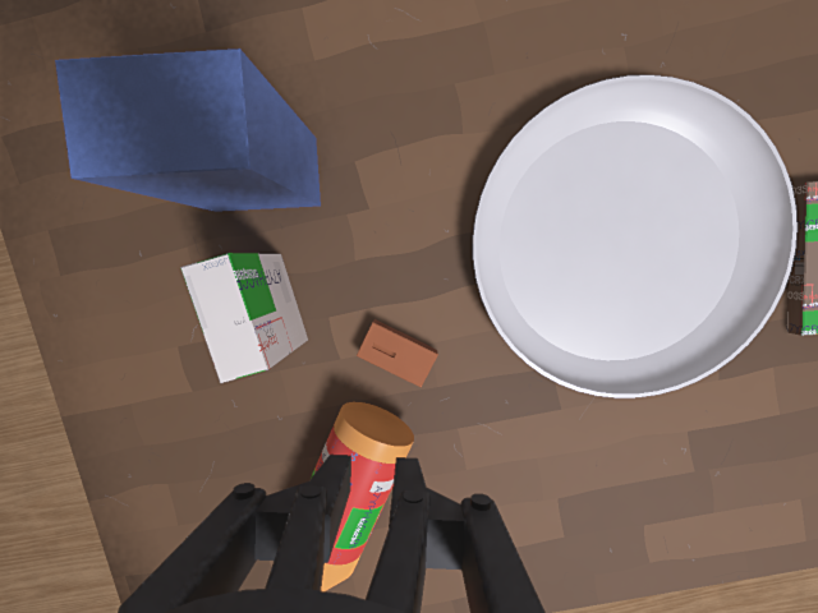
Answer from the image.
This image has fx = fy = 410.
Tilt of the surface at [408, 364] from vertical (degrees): 90 degrees
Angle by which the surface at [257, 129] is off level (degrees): 90 degrees
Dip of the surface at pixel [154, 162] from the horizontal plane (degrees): 0 degrees
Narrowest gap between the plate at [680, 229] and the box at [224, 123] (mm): 128 millimeters
